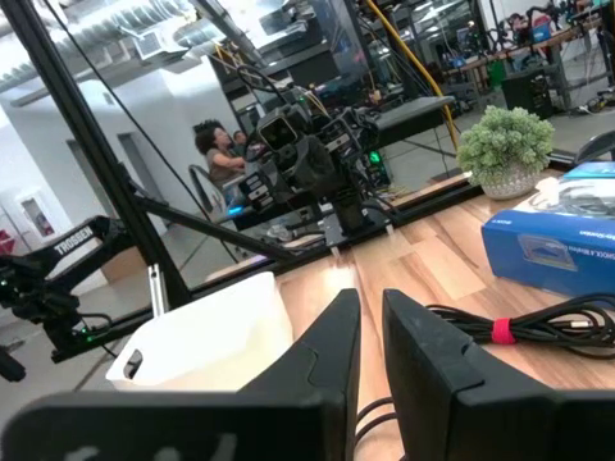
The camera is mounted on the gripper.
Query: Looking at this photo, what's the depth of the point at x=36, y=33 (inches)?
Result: 26.5 in
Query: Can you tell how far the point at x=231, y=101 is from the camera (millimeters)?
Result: 4798 mm
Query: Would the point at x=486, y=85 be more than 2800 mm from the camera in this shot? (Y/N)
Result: Y
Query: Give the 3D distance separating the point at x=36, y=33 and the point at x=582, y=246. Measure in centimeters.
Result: 80.5 cm
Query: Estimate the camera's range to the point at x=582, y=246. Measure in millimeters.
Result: 339 mm
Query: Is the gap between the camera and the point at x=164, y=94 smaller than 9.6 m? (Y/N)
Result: Y
